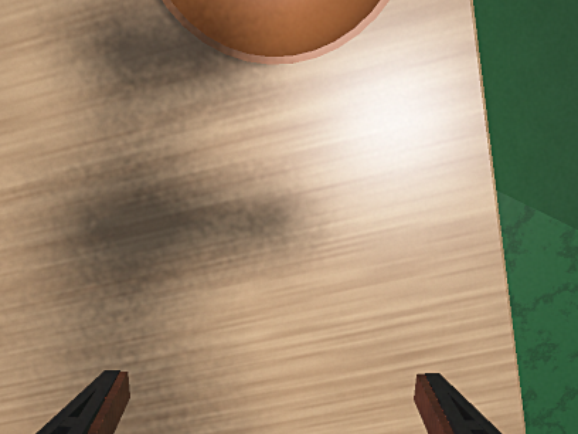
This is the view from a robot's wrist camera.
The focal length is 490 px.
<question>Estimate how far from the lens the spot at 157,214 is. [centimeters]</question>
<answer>25.4 centimeters.</answer>
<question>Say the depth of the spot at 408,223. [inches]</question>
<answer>10.0 inches.</answer>
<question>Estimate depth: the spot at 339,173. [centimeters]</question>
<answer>24.8 centimeters.</answer>
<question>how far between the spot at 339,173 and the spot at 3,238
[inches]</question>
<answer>7.2 inches.</answer>
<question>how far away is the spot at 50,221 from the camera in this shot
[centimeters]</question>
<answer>25.6 centimeters.</answer>
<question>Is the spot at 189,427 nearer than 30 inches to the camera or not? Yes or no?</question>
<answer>Yes.</answer>
